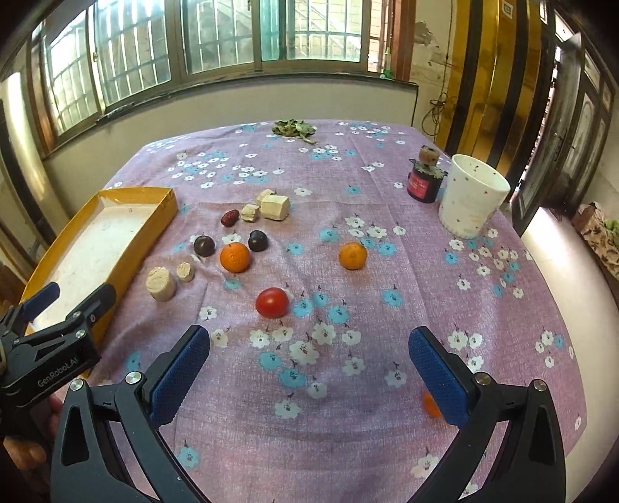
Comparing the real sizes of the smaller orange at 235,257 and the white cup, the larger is the white cup.
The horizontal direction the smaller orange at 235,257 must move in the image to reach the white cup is right.
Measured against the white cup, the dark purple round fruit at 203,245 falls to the left in the image.
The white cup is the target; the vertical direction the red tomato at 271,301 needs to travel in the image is up.
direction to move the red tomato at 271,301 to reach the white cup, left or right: right
